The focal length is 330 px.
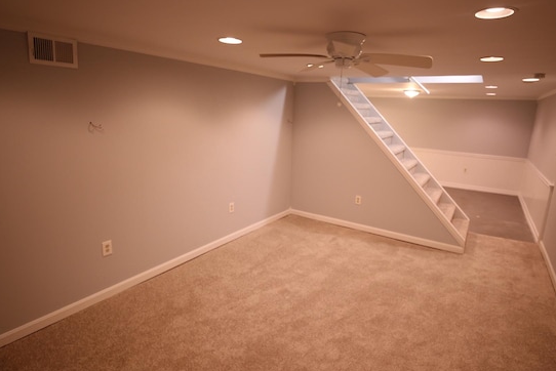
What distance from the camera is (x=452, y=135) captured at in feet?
22.9

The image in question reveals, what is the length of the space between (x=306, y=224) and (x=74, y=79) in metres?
3.19

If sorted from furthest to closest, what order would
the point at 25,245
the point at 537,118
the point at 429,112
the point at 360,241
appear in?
the point at 429,112, the point at 537,118, the point at 360,241, the point at 25,245

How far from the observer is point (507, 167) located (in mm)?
6489

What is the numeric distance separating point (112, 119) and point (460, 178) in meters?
6.83

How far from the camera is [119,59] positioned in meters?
2.64

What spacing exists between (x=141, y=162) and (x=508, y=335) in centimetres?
323

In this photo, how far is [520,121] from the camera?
6.23 meters

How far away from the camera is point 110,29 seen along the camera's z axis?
2.22 metres

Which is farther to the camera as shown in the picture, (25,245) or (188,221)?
(188,221)

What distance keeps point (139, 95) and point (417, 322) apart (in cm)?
291

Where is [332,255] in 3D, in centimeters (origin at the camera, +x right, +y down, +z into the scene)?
(62, 79, 372)

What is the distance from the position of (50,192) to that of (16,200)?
195 millimetres

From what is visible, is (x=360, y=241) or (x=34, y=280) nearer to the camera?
(x=34, y=280)

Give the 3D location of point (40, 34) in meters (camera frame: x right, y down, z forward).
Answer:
(-1.51, -0.96, 2.18)

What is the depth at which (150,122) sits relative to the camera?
2.94 m

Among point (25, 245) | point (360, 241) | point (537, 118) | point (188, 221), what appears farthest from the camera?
point (537, 118)

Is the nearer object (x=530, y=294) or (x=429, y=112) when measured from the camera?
(x=530, y=294)

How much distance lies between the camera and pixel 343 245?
157 inches

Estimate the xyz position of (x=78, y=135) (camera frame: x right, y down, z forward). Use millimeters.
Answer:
(-1439, -360, 2473)

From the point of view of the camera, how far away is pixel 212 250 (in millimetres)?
3801

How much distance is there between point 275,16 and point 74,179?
6.14 ft

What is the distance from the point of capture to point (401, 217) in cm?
415
